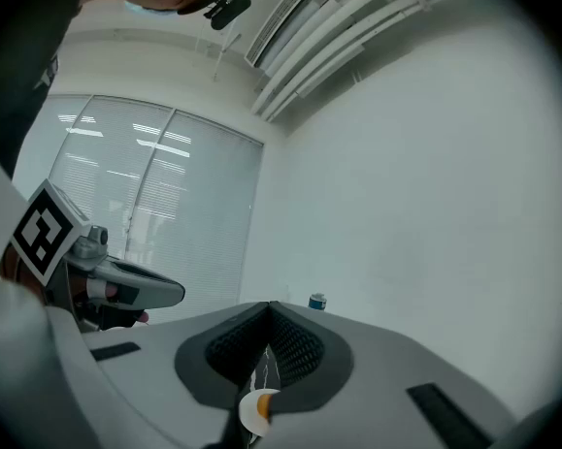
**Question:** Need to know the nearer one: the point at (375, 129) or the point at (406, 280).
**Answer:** the point at (406, 280)

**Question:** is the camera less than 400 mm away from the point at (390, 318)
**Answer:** no

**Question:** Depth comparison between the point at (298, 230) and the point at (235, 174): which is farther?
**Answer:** the point at (235, 174)

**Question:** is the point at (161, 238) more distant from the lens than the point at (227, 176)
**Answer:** no

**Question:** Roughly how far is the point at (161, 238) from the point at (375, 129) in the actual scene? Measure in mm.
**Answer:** 1913 mm

